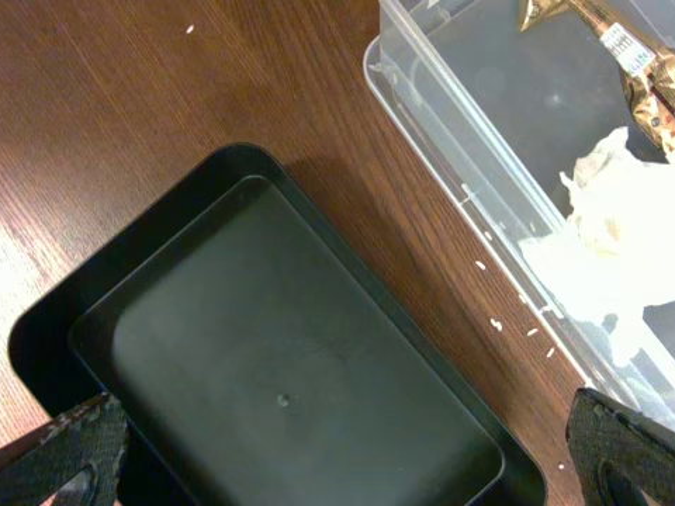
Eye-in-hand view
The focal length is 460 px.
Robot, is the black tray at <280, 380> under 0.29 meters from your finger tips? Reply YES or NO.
YES
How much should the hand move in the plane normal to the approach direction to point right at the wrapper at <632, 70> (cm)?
Right 16 centimeters, up 5 centimeters
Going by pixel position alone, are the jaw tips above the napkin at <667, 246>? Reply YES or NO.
NO
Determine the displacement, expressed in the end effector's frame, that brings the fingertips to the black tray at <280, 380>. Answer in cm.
Left 4 centimeters, down 13 centimeters, forward 16 centimeters
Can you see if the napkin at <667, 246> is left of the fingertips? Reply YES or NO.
NO
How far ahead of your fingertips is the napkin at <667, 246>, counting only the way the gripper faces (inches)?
7 inches
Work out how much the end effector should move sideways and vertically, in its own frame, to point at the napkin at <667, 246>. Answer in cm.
Right 19 centimeters, down 4 centimeters
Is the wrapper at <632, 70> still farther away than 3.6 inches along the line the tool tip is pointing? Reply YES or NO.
YES
